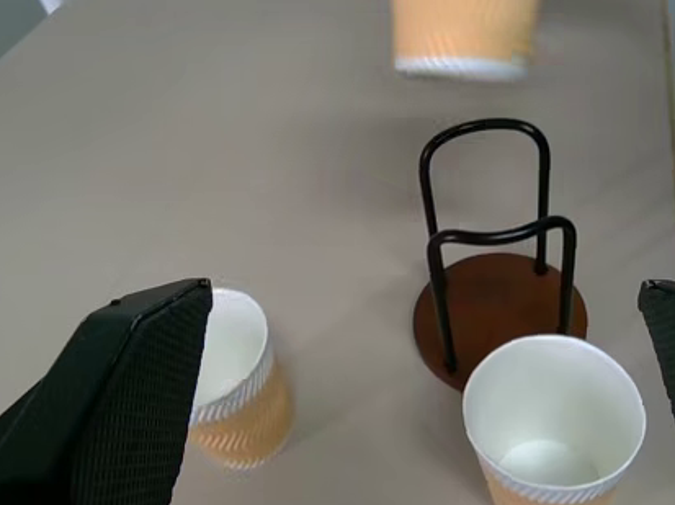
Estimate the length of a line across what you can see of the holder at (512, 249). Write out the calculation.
Physical size ≈ 7.0 cm
Edges: (427, 260), (576, 241)
Size in pixels = √((576 − 427)² + (260 − 241)²) = 150 px
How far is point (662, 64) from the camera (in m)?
0.530
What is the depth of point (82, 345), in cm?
7.3
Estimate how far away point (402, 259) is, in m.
0.446
